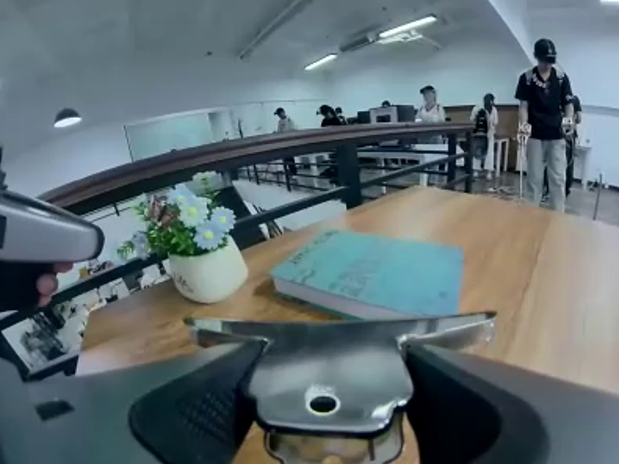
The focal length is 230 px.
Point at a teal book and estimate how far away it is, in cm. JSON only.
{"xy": [373, 273], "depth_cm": 30.4}
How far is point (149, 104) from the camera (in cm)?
377.2
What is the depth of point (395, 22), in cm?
360.2
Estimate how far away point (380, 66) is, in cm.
464.9
